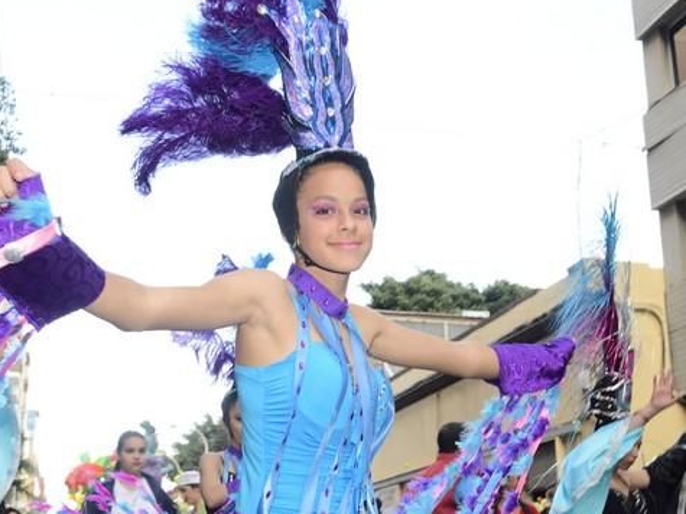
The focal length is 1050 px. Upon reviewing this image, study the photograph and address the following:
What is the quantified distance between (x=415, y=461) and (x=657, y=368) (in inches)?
322

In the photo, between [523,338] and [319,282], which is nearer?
[319,282]

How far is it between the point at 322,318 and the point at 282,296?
125 millimetres

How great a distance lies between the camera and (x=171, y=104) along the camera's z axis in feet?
9.88

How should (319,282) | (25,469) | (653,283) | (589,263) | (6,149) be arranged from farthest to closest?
(25,469) > (6,149) > (653,283) > (589,263) > (319,282)

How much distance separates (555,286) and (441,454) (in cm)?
1030

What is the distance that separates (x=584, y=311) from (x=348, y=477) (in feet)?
7.63

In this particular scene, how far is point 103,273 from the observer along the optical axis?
2.05 meters

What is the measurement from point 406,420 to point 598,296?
17.0 meters

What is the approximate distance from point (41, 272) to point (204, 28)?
121 cm

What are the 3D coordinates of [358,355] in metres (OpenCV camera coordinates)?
(0.04, 0.25, 2.62)

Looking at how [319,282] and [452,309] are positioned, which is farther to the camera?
[452,309]

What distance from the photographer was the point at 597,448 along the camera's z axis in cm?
430

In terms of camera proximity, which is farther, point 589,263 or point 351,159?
point 589,263

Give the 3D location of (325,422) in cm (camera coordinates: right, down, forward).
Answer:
(-4, 38, 242)

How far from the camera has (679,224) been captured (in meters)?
13.4

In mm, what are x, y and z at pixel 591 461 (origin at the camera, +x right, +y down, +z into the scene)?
(1015, 835, 4298)

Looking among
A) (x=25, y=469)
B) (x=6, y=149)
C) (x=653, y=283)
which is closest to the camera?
(x=653, y=283)

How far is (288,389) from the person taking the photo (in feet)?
7.97

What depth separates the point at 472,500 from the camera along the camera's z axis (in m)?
3.08

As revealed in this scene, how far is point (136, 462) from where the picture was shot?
6307 mm

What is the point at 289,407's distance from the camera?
95.3 inches

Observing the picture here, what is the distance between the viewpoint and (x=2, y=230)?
6.32ft
